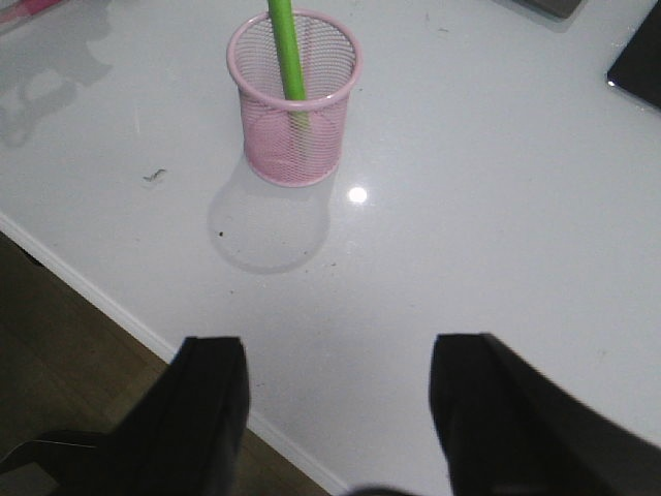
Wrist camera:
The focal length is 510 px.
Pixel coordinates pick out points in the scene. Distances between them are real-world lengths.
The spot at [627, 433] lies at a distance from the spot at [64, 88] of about 47 cm.
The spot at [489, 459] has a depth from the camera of 8 cm.
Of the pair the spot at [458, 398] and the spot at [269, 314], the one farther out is the spot at [269, 314].
